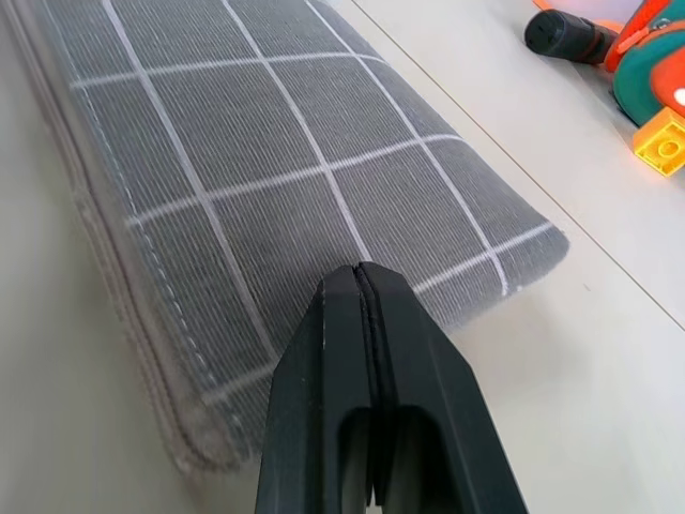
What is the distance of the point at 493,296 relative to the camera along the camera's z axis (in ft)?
0.386

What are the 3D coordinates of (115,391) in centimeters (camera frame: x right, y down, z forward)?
(-4.2, 2.6, 8.0)

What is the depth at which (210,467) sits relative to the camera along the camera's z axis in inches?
2.98

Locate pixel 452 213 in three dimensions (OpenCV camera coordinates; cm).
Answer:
(3.3, -1.2, 12.2)

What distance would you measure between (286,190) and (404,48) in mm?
207

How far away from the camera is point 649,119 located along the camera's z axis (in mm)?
309

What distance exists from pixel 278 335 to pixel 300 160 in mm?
50

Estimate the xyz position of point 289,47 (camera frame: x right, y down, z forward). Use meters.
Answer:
(-0.016, -0.069, 0.138)

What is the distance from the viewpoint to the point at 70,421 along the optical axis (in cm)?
7.9

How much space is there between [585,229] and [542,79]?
17.6 cm

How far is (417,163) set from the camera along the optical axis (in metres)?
0.129

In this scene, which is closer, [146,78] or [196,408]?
[196,408]

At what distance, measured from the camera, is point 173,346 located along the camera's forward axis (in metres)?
0.083

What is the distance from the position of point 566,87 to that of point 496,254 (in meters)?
0.283

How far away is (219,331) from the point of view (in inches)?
3.36

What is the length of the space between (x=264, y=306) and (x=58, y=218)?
5.5 centimetres

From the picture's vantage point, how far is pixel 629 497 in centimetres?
11.5

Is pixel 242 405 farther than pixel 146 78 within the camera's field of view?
No

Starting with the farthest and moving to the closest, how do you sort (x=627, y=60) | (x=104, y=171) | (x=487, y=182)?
1. (x=627, y=60)
2. (x=487, y=182)
3. (x=104, y=171)

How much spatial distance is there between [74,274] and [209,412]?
0.044 meters

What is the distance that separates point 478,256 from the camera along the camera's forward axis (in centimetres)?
11.9

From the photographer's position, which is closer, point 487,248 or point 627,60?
point 487,248

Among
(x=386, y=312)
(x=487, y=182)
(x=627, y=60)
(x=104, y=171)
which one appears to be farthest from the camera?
(x=627, y=60)
